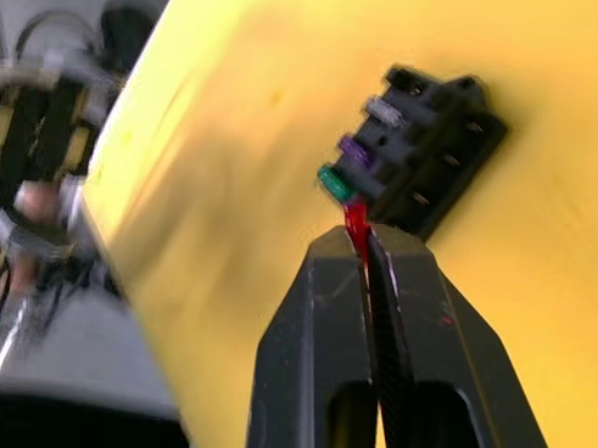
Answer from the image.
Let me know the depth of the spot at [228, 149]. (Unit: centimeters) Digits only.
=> 33.2
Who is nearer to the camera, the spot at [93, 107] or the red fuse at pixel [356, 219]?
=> red fuse at pixel [356, 219]
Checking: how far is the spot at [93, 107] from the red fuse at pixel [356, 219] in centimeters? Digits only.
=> 20.9
